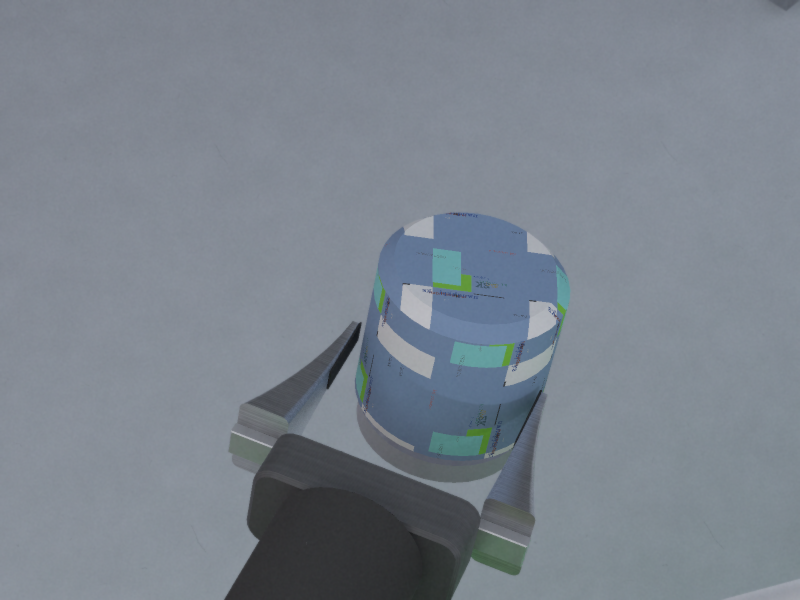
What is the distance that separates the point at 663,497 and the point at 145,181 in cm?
68.8

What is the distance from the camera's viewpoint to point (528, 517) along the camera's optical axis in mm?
841

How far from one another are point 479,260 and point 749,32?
5.430 ft

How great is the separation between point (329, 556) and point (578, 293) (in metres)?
1.475

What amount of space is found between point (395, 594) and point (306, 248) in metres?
1.493

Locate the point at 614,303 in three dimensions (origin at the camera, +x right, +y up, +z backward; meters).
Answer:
(0.229, -0.004, -2.236)

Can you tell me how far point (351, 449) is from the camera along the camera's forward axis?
6.955 ft

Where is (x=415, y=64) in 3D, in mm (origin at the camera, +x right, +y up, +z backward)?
(18, 276, -2453)

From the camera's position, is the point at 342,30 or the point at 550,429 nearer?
the point at 550,429

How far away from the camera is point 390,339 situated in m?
0.896

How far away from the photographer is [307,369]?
89.4 cm

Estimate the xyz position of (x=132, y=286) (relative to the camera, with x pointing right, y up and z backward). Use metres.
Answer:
(-0.288, 0.015, -2.249)

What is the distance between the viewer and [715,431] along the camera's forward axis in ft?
7.003

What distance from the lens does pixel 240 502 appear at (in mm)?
2081

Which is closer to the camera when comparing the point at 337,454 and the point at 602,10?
the point at 337,454

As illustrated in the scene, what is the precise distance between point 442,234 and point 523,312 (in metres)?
0.056

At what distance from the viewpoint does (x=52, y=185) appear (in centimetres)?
233.7

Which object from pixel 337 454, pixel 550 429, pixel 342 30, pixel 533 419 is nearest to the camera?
pixel 337 454

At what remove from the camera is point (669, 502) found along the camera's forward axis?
6.830 feet

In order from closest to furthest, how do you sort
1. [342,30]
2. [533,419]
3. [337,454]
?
[337,454] < [533,419] < [342,30]

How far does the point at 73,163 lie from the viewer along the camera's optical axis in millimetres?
2357

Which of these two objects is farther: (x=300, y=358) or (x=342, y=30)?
(x=342, y=30)

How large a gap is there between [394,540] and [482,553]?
0.066 metres
